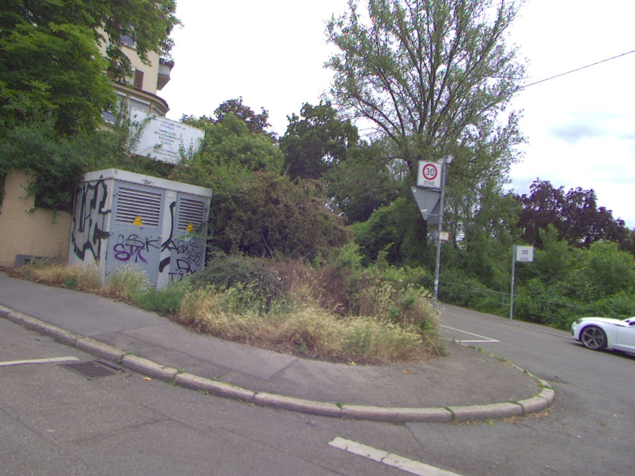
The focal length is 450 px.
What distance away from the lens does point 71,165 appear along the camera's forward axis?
33.1ft

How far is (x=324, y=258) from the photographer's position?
391 inches

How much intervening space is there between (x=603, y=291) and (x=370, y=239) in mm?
14897

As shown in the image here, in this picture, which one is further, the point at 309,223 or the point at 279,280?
the point at 309,223

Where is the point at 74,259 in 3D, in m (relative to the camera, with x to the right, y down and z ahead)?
(-5.80, 0.49, 10.32)

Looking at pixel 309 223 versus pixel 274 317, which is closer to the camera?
pixel 274 317

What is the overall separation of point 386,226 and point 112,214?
23.3 metres

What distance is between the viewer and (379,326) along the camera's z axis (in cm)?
755

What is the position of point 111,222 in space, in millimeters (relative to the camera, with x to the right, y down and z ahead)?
(-4360, -317, 9207)

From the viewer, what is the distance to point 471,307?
21158 millimetres

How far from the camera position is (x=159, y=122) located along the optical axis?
12648mm

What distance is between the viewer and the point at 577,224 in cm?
3441

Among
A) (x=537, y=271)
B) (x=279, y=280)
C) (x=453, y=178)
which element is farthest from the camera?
(x=453, y=178)

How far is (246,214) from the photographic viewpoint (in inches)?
416

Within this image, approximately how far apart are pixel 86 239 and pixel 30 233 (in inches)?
53.7

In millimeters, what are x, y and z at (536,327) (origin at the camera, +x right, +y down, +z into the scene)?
(8232, 3271, 17104)

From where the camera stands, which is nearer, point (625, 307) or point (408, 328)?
point (408, 328)

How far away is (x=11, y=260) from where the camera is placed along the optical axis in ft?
32.3

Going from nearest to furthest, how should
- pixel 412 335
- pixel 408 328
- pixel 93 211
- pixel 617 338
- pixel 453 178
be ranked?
pixel 412 335 < pixel 408 328 < pixel 93 211 < pixel 617 338 < pixel 453 178

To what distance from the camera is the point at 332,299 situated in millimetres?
8387

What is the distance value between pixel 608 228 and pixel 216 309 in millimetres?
36521

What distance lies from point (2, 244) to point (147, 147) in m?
4.35

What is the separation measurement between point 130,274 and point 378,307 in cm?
480
